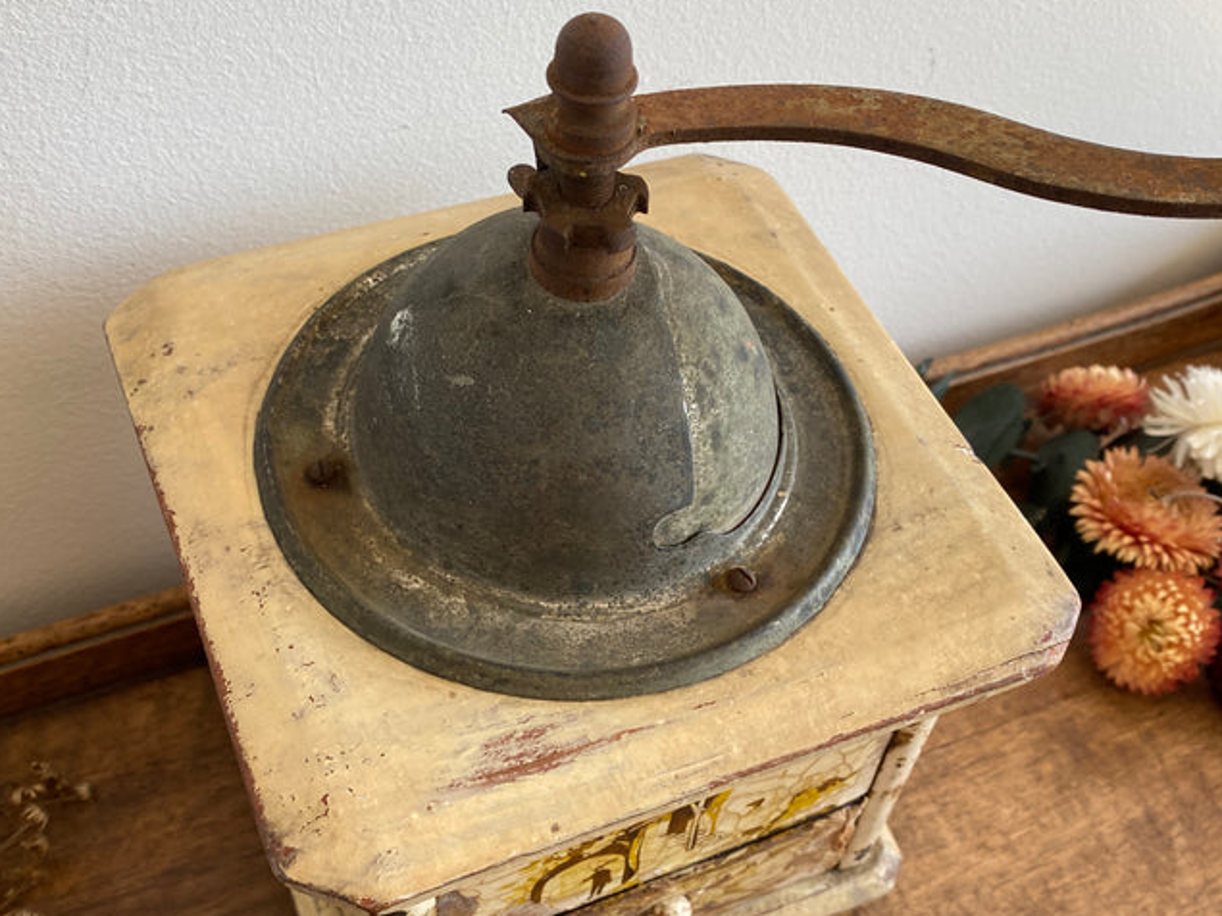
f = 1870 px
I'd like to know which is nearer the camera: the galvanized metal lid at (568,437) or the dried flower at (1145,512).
galvanized metal lid
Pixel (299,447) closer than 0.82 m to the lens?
Yes
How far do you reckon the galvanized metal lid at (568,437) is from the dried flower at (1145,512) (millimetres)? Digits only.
221
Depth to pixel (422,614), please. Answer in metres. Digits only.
0.334
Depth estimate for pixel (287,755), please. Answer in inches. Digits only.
12.6
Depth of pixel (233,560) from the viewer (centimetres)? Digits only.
34.2
